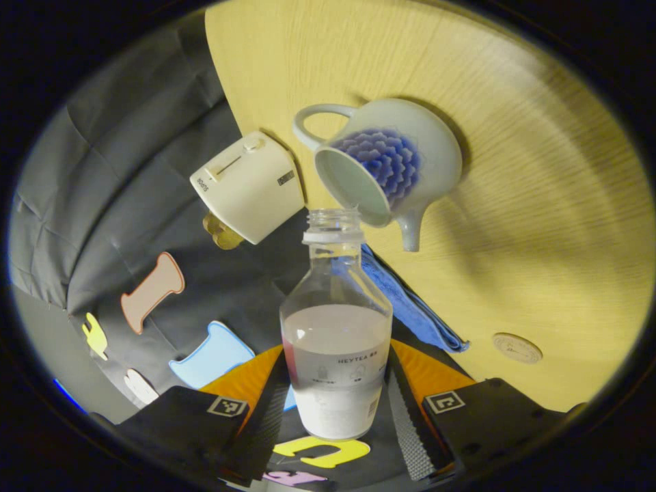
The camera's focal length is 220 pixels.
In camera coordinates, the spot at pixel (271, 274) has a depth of 21 inches.
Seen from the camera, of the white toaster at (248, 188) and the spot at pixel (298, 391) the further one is the white toaster at (248, 188).
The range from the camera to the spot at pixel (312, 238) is 4 inches.
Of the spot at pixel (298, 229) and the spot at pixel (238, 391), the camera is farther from the spot at pixel (298, 229).
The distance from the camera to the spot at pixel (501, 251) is 6 inches.
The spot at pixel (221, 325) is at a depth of 19 inches.
